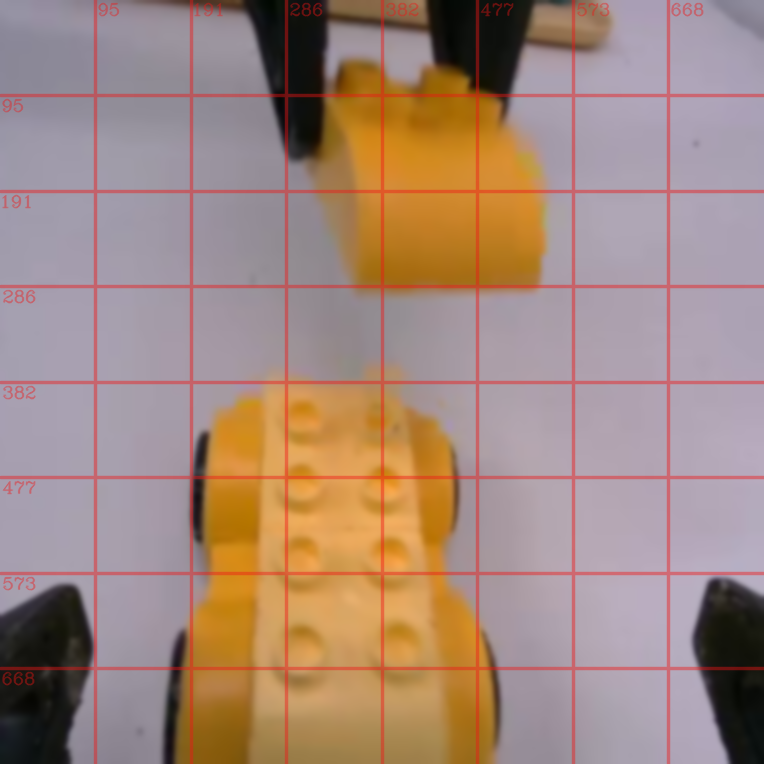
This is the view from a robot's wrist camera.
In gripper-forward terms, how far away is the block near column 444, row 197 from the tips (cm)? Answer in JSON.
{"result_cm": 3}
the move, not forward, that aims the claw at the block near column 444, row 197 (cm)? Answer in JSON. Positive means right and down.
{"right_cm": 1, "down_cm": -6}
